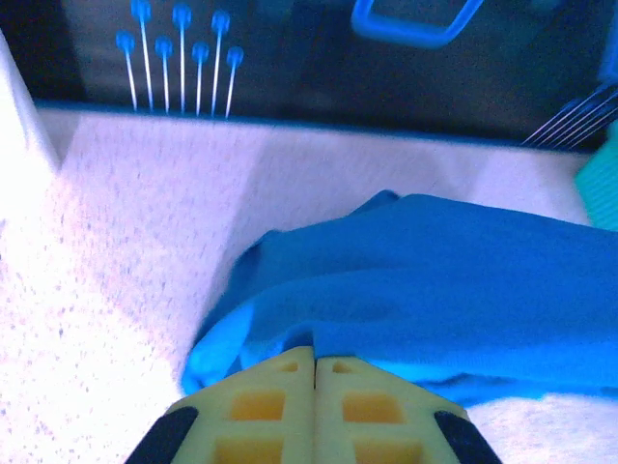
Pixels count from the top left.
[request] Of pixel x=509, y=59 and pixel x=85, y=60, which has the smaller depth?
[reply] Pixel x=85, y=60.
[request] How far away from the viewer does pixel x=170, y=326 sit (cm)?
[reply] About 36.3 cm.
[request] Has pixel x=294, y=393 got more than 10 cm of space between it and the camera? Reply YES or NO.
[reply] NO.
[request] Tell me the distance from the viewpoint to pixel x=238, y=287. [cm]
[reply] About 38.6 cm.
